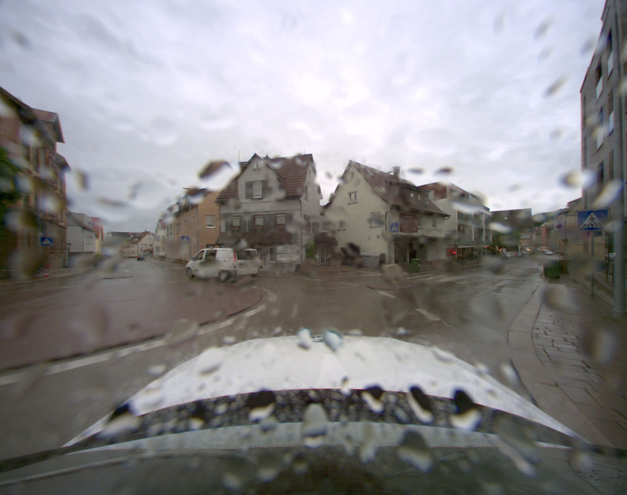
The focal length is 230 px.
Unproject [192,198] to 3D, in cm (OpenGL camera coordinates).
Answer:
(-1483, 551, -2766)

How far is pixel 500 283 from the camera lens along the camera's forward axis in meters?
11.7

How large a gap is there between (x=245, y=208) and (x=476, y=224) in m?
37.5

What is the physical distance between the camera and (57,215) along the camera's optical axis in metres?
27.4

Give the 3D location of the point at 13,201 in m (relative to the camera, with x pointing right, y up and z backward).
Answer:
(-19.14, 2.75, -14.78)

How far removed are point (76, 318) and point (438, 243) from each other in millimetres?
28303

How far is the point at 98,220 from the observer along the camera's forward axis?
6707 centimetres

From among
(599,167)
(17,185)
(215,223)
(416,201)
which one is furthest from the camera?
(215,223)

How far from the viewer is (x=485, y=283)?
1148 centimetres

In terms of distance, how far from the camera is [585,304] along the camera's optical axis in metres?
6.56

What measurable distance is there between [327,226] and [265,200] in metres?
8.76

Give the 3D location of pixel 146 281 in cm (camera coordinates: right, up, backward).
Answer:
(-937, -190, -1281)

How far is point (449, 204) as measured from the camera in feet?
106

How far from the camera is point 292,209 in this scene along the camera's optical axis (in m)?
17.9

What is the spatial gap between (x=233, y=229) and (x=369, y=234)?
39.3ft

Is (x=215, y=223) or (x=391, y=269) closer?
(x=391, y=269)

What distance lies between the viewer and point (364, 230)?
22.2 metres

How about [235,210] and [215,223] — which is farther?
[215,223]

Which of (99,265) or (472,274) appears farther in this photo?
(99,265)

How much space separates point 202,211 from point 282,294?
2051 centimetres

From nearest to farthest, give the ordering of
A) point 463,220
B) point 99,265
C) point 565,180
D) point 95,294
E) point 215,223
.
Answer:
point 95,294, point 565,180, point 215,223, point 463,220, point 99,265

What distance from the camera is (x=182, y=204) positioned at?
106 feet

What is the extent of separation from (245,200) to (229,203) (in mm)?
1485
